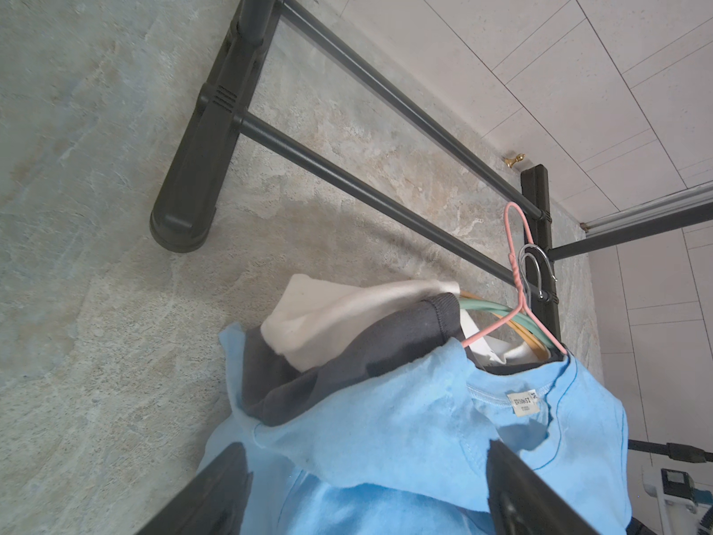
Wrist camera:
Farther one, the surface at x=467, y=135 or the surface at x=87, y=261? the surface at x=467, y=135
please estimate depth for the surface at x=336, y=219 33.5 cm
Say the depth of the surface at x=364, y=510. 15.0 cm
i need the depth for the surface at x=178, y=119 26.9 cm
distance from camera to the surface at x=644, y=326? 64.9 cm
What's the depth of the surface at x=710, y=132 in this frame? 50.7 cm
